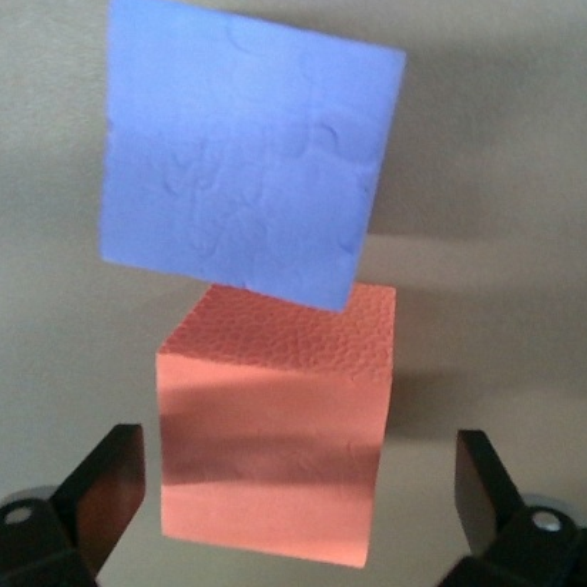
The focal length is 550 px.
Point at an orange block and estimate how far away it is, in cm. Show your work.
Location: (275, 386)
Edges: (160, 403), (384, 428)
Size in pixels = √((384 − 160)² + (428 − 403)²) = 225 px
Real size ≈ 5.7 cm
Distance = focal length × real size ÷ size in pixels = 550 × 5.7 ÷ 225 = 13.9 cm
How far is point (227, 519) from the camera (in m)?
0.151
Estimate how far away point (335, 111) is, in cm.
11.1
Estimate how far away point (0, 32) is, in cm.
17.1
